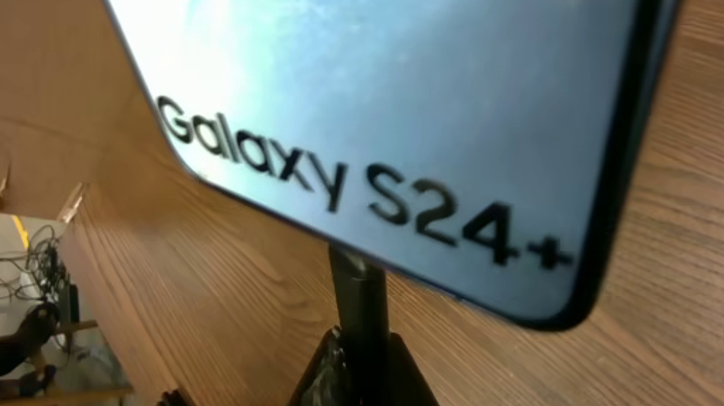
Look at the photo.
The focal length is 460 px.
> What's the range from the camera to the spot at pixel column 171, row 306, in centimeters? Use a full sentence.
Along the camera's viewing axis, the spot at pixel column 171, row 306 is 60.8 centimeters out.
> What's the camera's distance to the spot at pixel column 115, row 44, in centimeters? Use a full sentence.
The spot at pixel column 115, row 44 has a depth from the camera of 70.2 centimeters.
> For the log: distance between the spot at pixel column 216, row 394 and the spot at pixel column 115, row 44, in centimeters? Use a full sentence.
Between the spot at pixel column 216, row 394 and the spot at pixel column 115, row 44, the distance is 53.6 centimeters.
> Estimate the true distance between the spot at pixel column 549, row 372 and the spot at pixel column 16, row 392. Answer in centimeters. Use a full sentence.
distance from the spot at pixel column 549, row 372 to the spot at pixel column 16, row 392 is roughly 211.2 centimeters
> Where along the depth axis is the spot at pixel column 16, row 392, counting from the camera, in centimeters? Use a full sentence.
The spot at pixel column 16, row 392 lies at roughly 177.6 centimeters from the camera.
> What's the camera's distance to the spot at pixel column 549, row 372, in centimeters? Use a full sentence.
From where the picture was taken, the spot at pixel column 549, row 372 is about 35.0 centimeters away.
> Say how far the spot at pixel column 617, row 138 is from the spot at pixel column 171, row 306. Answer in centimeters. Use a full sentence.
Measured point to point, the spot at pixel column 617, row 138 and the spot at pixel column 171, row 306 are 64.8 centimeters apart.
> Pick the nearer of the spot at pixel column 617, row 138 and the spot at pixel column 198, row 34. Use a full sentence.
In the depth comparison of the spot at pixel column 617, row 138 and the spot at pixel column 198, row 34, the closer one is the spot at pixel column 617, row 138.
